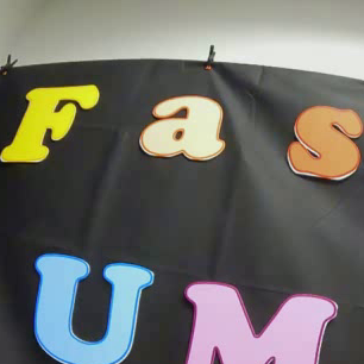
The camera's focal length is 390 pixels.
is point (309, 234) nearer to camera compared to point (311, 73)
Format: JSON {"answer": true}
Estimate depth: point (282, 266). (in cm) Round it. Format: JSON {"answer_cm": 85}
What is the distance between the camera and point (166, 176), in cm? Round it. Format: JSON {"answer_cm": 103}
